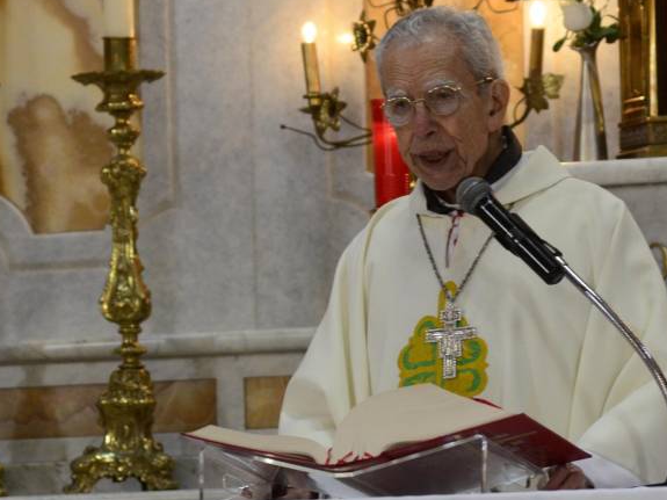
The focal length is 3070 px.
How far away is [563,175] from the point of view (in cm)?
615

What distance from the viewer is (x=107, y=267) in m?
9.94

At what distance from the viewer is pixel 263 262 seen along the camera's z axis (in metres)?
9.85

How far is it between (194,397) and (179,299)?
0.67m

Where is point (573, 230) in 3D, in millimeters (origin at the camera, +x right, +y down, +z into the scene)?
(463, -38, 5916)

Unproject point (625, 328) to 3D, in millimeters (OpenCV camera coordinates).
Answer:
(378, 102, 3967)

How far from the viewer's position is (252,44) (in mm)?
9851

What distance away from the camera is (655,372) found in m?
3.95

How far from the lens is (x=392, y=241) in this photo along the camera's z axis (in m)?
6.36

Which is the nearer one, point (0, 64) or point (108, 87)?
point (108, 87)

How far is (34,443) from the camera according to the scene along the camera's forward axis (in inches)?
370

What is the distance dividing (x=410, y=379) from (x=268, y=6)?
4.06m

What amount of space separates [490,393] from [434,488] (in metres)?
1.95

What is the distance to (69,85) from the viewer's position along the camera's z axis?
9.96 metres

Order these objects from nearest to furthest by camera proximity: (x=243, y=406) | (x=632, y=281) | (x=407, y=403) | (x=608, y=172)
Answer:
1. (x=407, y=403)
2. (x=632, y=281)
3. (x=608, y=172)
4. (x=243, y=406)

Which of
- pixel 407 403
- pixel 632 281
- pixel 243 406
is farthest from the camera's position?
pixel 243 406

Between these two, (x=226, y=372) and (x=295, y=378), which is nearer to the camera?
(x=295, y=378)

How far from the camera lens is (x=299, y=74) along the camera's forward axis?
387 inches

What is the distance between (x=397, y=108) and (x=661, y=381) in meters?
1.94

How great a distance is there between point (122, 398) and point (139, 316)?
22 centimetres

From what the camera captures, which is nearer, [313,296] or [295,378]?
[295,378]

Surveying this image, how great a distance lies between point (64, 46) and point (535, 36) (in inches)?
76.0

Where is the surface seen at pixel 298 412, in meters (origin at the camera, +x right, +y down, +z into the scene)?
(-0.07, 0.31, 5.87)
